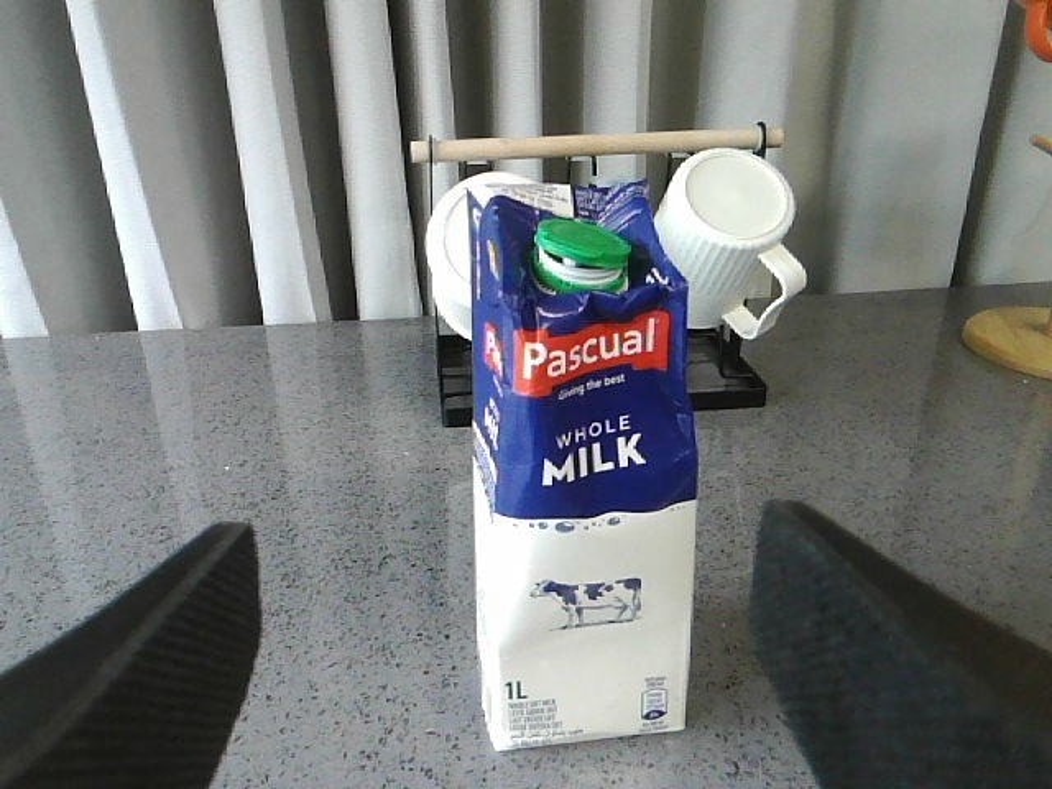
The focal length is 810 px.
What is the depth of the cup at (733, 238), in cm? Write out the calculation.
Physical size: about 12.0 cm
Endpoints: (704, 151), (764, 332)
Size in pixels = sqrt((764 - 704)^2 + (332 - 151)^2) = 191 px
Distance = focal length * physical size / size in pixels = 810 * 12.0 / 191 = 50.9 cm
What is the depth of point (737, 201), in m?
0.486
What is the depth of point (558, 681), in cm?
29.2
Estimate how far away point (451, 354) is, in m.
0.631
